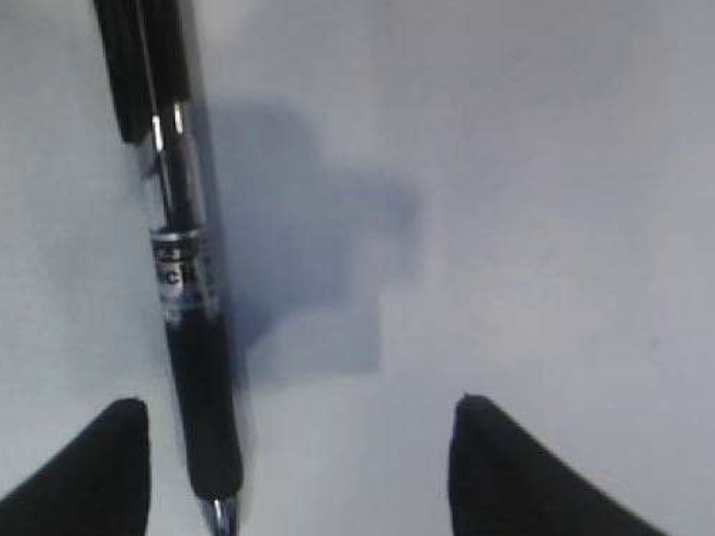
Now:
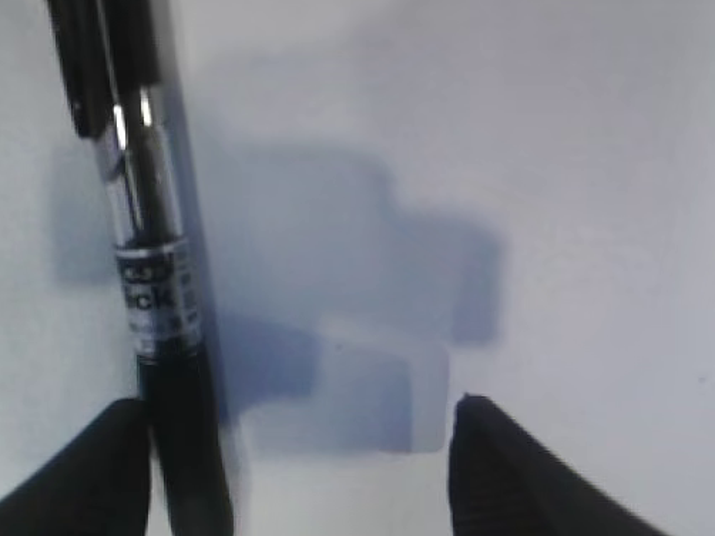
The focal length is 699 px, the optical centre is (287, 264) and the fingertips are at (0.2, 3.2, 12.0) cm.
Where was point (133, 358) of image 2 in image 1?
[163, 324]
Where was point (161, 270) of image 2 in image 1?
[187, 251]
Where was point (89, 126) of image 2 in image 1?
[132, 134]
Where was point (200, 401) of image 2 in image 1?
[217, 363]
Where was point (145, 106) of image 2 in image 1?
[178, 117]
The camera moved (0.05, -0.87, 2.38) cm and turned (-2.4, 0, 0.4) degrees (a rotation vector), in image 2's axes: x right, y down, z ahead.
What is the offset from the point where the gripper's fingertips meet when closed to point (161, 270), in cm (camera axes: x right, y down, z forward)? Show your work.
Match in image 1: (187, 251)
Lens distortion: small
Corrected for the turn = (187, 251) rotated by (2.4, 0, -0.4) degrees = (187, 222)
Disparity in y = 222 - 270 = -48 px
Pixels from centre = 222 - 264 = -42 px
Depth = (focal length · move down - pixels from centre · move ahead) / disparity = (699 · (-0.87) - (-42) · 2.38) / (-48) = (-608.13 - (-99.96)) / (-48) = -508.17 / (-48) = 10.6 cm
Right of the camera = (x - centre x) · depth / focal length = (161 - 287) · 10.6 / 699 = -1.9 cm
Down from the camera = (y - centre y) · depth / focal length = (270 - 264) · 10.6 / 699 = 0.1 cm
From the fingertips = (right, down, depth) - fingertips = (-1.9, 0.1, 10.6) - (0.2, 3.2, 12.0) = (-2.1, -3.1, -1.4) cm
Between the fingers? no
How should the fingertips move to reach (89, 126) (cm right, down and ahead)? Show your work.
Match in image 1: (132, 134)
Lens distortion: small
Corrected for the turn = (132, 134) rotated by (2.4, 0, -0.4) degrees = (130, 105)
Disparity in x = 130 - 89 = 41 px
Pixels from centre = 130 - 287 = -157 px
Depth = (focal length · move right - pixels from centre · move ahead) / disparity = (699 · 0.05 - (-157) · 2.38) / 41 = (34.95 - (-373.66)) / 41 = 408.61 / 41 = 10.0 cm
Right of the camera = (x - centre x) · depth / focal length = (89 - 287) · 10.0 / 699 = -2.8 cm
Down from the camera = (y - centre y) · depth / focal length = (126 - 264) · 10.0 / 699 = -2.0 cm
From the fingertips = (right, down, depth) - fingertips = (-2.8, -2.0, 10.0) - (0.2, 3.2, 12.0) = (-3.0, -5.2, -2.0) cm
Between the fingers? no
